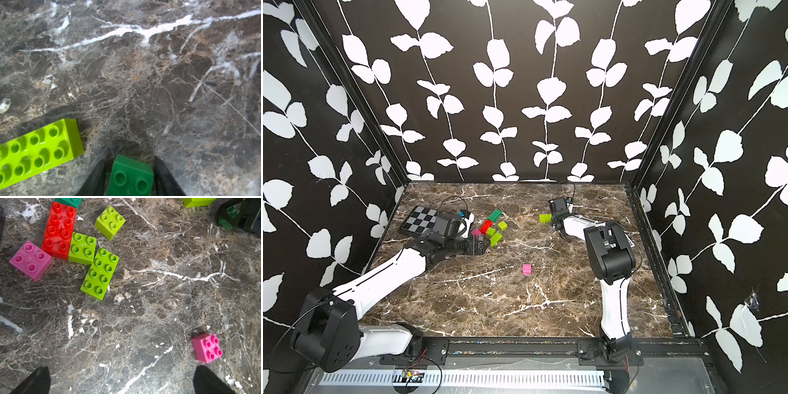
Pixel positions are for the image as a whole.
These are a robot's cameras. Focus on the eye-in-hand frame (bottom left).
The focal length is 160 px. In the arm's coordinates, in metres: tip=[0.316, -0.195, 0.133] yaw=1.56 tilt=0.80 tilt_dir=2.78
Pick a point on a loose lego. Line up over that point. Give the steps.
Loose lego: pixel (58, 228)
Where the gripper would land: (87, 350)
Offset right in the picture: about -0.046 m
Offset up in the picture: about 0.139 m
Picture right, in the arm's axes = (cos(yaw), sin(yaw)) = (cos(1.56), sin(1.56)) = (0.011, 1.000)
Picture up, in the arm's axes = (-sin(yaw), cos(yaw)) = (-1.000, 0.011)
Move = offset right * picture right + offset up * picture up = -0.046 * (0.011, 1.000) + 0.139 * (-1.000, 0.011) = (-0.140, -0.044) m
New position = tip + move = (0.316, -0.195) + (-0.140, -0.044) = (0.176, -0.239) m
Length of the move = sqrt((-0.140)^2 + (-0.044)^2) = 0.147 m
Lined up before the move (within 0.02 m)? 0.147 >= 0.02, so no
